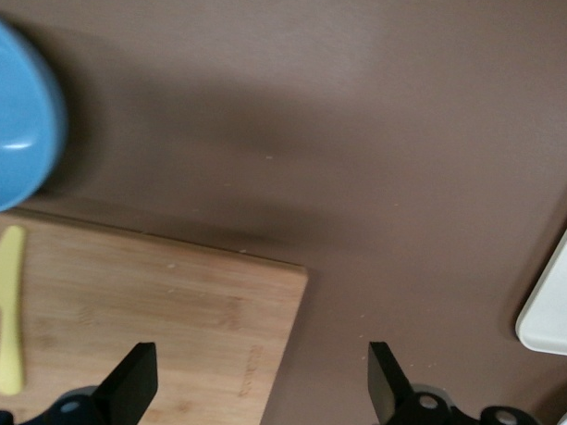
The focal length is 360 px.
From the camera, how far is point 260,272 in cm? Leave out the unit. -> 30.6
Work out how far point 219,141 is from the camera's viewpoint. I need it in cm. Leave out the unit. -> 27.7
For this image, determine the depth of point 539,62. I need it in cm. Leave out the unit. -> 27.1
From the camera, how far is point 157,159 in cm? Leave out the unit. -> 27.9
What's the camera depth reading for point 21,268 in cm? Leave out the unit. -> 29.0
Please compute the straight-line distance between point 539,62 and point 219,141. I need it in cm. Leave out the unit. -> 25.2
Tell me how far into the scene point 470,185 sits, measured from the camera. I need it in cm. Leave out the unit. -> 30.5
Find the depth of point 350,280. I need it in cm. Leave out the unit. -> 33.2
